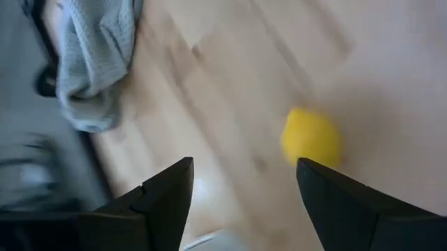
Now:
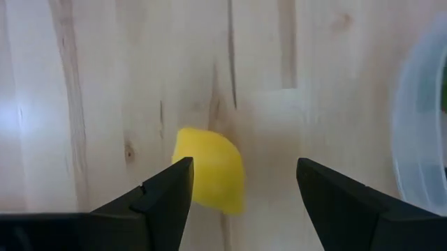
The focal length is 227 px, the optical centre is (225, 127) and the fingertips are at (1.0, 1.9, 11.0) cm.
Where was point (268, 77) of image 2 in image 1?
[325, 57]
